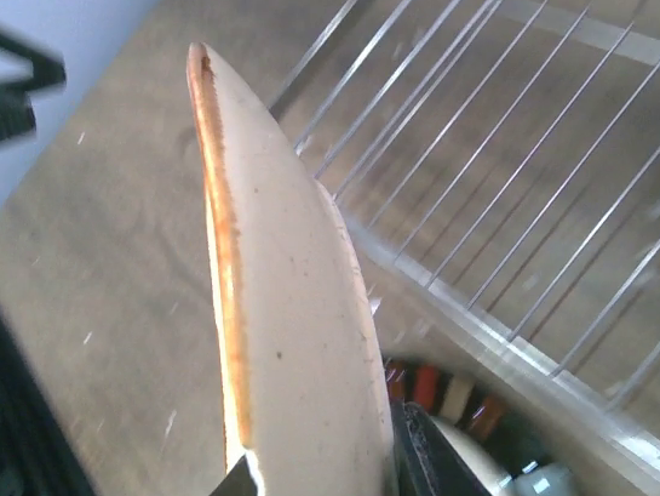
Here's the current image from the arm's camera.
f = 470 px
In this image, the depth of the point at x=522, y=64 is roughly 347 mm.
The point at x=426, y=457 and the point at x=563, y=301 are 248 mm apart.
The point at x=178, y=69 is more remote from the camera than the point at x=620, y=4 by 209 mm.
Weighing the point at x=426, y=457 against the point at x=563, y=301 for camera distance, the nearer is the point at x=426, y=457.
